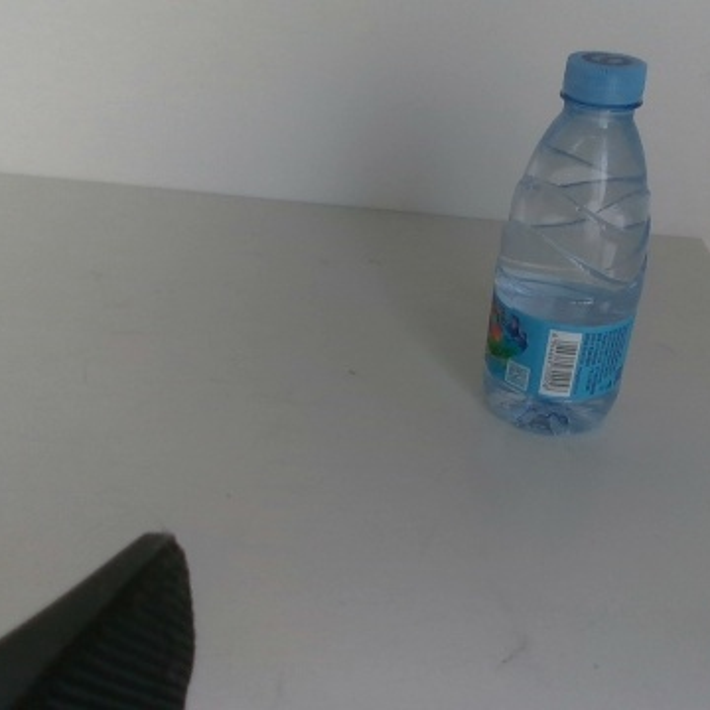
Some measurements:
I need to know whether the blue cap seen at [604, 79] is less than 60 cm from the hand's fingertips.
yes

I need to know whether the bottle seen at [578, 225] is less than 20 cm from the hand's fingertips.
no

